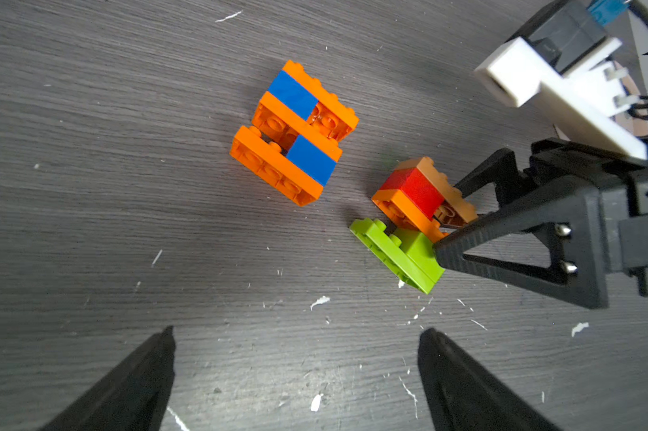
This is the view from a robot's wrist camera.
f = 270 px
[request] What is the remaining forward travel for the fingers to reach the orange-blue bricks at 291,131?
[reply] ~11.4 centimeters
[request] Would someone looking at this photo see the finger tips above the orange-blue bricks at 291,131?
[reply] No
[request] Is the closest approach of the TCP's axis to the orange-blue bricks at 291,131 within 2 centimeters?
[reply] No
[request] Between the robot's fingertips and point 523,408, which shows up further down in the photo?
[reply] Point 523,408
